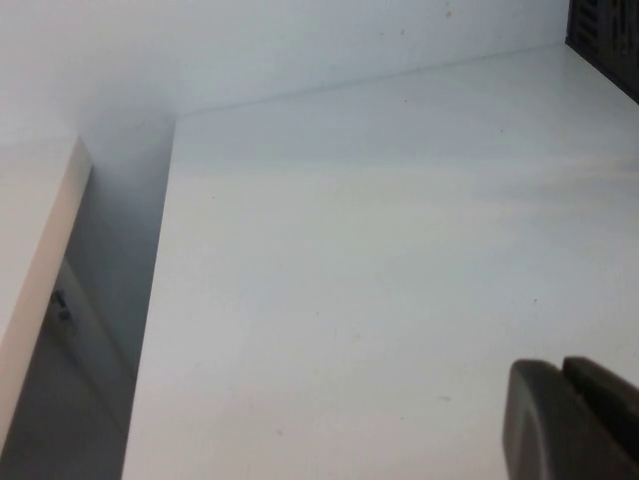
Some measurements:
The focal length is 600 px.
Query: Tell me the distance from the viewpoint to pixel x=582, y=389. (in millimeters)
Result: 96 millimeters
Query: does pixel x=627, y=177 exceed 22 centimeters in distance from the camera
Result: yes
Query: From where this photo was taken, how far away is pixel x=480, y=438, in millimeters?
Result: 283 millimeters
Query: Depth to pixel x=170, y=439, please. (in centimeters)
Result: 30.6 centimeters
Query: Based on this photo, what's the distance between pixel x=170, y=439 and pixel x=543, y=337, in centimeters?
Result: 20.1 centimeters
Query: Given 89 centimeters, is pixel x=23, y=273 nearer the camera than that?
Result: yes
